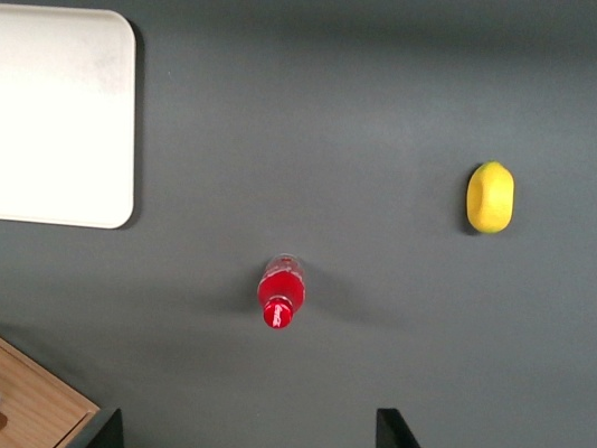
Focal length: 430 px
Operator: Work out how long the lemon is. (in inches)
Robot: Approx. 3.4 inches.
Operator: What depth would a depth sensor at the camera report for the red bottle? (in inches)
Robot: Approx. 17.1 inches.
Operator: How far off is the cabinet from whoever took this picture? (in inches)
Robot: Approx. 22.2 inches.
